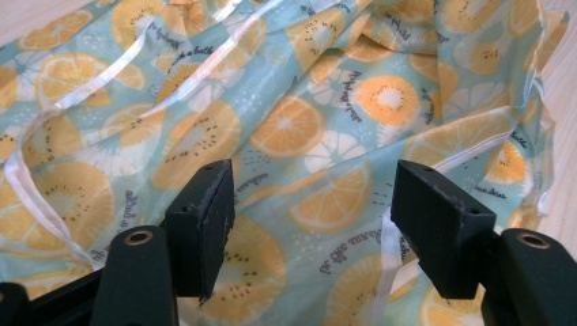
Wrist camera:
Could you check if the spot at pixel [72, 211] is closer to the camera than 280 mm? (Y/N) Y
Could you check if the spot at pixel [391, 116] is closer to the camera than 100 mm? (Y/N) N
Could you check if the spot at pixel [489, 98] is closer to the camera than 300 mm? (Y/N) Y
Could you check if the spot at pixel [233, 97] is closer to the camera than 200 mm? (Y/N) Y
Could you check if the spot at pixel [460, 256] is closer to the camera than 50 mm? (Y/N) N
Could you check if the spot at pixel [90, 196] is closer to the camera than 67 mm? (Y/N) N
